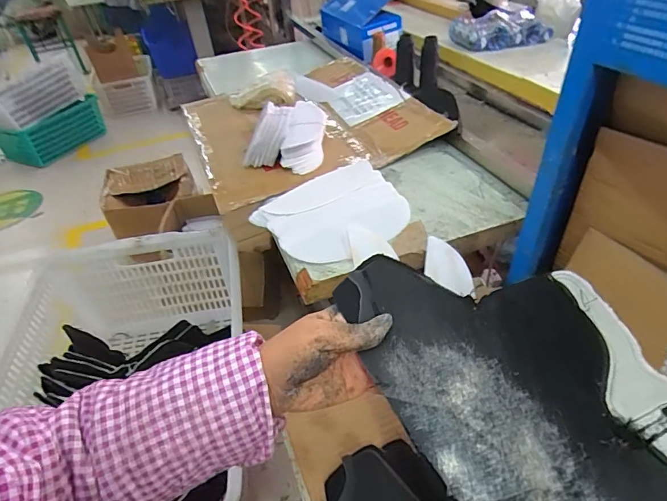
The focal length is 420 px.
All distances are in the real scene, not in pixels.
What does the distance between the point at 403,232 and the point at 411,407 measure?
39.9 centimetres

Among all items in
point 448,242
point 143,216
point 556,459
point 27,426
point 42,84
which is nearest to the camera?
point 556,459

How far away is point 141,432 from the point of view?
1.047ft

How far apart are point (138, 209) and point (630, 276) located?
4.876 feet

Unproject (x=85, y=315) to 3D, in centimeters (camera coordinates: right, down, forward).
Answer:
(-57.8, 15.2, 98.6)

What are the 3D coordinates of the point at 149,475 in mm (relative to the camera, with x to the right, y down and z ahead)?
(-139, 170, 321)

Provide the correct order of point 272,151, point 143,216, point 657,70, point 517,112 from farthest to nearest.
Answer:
point 143,216 > point 517,112 > point 272,151 > point 657,70

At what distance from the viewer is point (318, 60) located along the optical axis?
4.797 ft

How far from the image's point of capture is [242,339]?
0.345m

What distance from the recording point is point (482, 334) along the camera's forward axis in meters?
0.309

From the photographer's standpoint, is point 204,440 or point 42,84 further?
point 42,84

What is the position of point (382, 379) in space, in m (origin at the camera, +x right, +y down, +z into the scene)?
(0.035, 0.092, 0.303)

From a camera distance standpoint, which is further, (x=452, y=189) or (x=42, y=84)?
(x=42, y=84)

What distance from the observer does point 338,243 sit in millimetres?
653

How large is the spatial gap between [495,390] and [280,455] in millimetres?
951

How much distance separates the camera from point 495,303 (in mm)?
331

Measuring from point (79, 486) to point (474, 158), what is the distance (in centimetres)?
76.1

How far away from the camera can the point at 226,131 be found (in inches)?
39.78

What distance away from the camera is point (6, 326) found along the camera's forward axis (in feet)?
5.692

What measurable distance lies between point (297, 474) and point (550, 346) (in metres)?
0.297

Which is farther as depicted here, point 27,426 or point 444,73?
point 444,73

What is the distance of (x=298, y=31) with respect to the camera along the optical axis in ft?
5.241

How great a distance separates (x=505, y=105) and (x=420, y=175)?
33.2 cm
